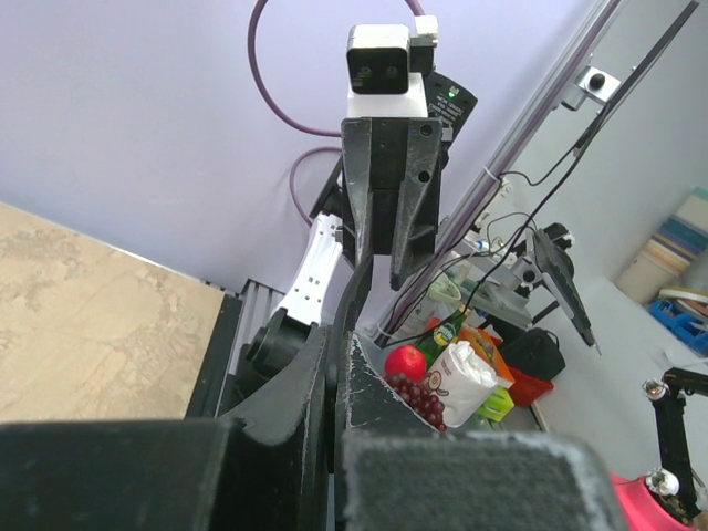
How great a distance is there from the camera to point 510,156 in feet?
2.450

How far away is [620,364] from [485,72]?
7.231 ft

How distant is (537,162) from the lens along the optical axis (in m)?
2.056

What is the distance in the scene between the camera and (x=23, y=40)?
0.633 metres

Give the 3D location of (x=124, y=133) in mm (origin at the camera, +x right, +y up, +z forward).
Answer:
(-392, 224, 706)

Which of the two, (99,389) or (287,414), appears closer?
(287,414)

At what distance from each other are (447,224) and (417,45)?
54.7 centimetres

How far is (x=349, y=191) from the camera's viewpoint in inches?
11.24

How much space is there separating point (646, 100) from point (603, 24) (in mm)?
1784

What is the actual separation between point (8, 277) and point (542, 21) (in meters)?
0.873

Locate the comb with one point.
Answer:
[360, 292]

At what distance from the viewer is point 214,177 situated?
0.756 m

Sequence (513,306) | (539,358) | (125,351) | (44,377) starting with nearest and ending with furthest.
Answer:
(44,377) < (125,351) < (513,306) < (539,358)

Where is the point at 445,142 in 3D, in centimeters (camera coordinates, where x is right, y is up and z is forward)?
(6.0, 9.0, 30.5)

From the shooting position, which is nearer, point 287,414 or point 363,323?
point 287,414

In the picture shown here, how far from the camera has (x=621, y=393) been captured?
225.7 cm

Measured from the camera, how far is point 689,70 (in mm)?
2014

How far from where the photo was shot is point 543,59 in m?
0.706
